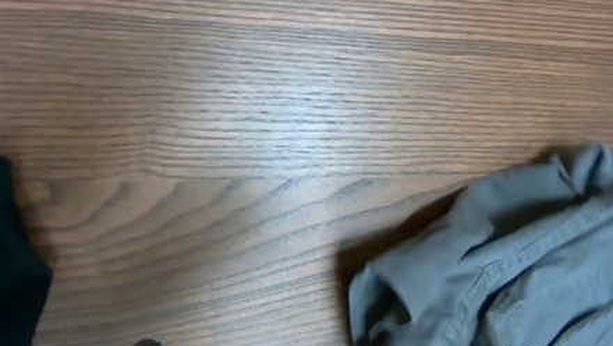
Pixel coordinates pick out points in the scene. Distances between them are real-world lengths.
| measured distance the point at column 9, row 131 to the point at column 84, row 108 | 39 millimetres |
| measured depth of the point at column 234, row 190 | 275 millimetres |
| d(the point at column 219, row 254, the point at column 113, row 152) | 83 millimetres |
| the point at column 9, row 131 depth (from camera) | 247 millimetres |
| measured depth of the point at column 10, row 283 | 242 millimetres |
